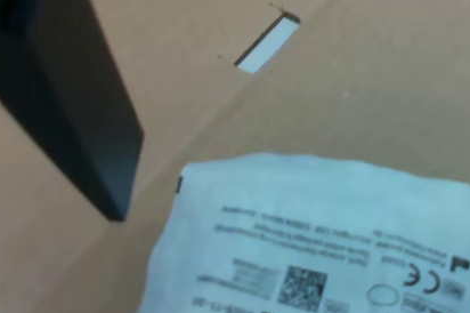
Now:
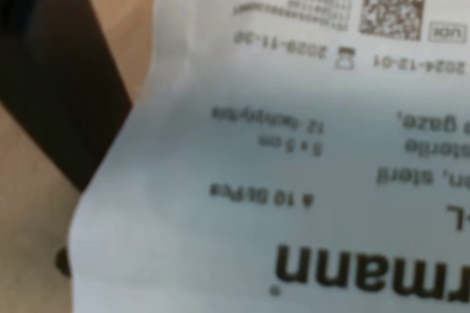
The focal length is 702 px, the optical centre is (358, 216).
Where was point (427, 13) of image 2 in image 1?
[325, 293]
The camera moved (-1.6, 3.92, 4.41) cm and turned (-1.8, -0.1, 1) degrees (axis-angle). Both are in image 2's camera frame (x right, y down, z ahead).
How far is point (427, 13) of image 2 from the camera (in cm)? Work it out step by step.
In image 1: (325, 293)
Lens distortion: small
With the camera's turn undone = (325, 293) rotated by (1.8, 0.1, -1) degrees = (327, 271)
Parallax in y = 271 - 13 = 258 px
Pixels from centre = 271 - 216 = 55 px
Depth = (focal length × move down - pixels from centre × move ahead) / parallax = (702 × 3.92 - 55 × 4.41) / 258 = (2751.84 - 242.55) / 258 = 2509.29 / 258 = 9.7 cm
